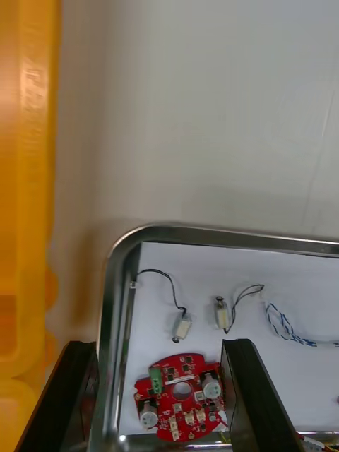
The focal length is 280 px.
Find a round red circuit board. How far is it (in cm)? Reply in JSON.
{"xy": [191, 414], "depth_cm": 26.5}
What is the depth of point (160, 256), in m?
0.23
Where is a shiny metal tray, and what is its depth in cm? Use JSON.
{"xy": [121, 265], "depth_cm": 20.7}
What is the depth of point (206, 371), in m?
0.26
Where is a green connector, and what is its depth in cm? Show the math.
Location: (155, 374)
Edge pixels: (154, 367), (158, 392)
Size in pixels = sqrt((158 - 154)^2 + (392 - 367)^2) = 25 px
True size ≈ 2.2 cm
Depth = focal length * true size / size in pixels = 280 * 2.2 / 25 = 24.6 cm
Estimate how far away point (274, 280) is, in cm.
25.4
